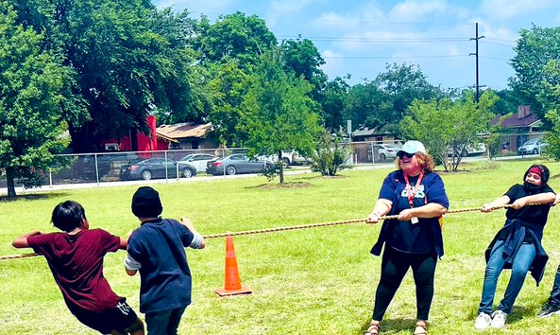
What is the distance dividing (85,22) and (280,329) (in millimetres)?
42698

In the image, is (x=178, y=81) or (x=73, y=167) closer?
(x=73, y=167)

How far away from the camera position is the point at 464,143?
40.9 meters

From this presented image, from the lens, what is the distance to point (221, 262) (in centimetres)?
1230

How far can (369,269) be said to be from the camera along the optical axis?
36.0 feet

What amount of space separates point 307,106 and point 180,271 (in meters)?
31.8

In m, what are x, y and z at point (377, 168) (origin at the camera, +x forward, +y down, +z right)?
(45.32, 0.09, 6.11)

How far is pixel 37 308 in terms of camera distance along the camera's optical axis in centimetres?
962

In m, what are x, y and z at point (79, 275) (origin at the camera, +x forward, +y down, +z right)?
(5.79, 0.83, -1.51)

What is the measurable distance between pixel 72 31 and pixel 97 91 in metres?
4.04

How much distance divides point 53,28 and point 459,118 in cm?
2526

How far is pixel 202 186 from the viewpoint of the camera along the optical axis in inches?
1359

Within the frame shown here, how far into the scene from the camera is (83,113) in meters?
47.1

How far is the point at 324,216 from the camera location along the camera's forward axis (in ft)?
61.0

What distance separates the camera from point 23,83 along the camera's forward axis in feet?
102

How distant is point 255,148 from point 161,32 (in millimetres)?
22080

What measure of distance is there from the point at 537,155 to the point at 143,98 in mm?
29433

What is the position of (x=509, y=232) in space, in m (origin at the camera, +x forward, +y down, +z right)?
(7.32, 0.67, 2.36)

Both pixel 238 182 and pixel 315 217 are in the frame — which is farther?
pixel 238 182

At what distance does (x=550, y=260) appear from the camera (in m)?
10.9

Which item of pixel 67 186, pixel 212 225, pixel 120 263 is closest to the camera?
pixel 120 263

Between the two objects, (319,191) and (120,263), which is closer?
(120,263)

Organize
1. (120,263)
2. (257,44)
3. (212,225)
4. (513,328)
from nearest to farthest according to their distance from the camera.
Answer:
(513,328) → (120,263) → (212,225) → (257,44)
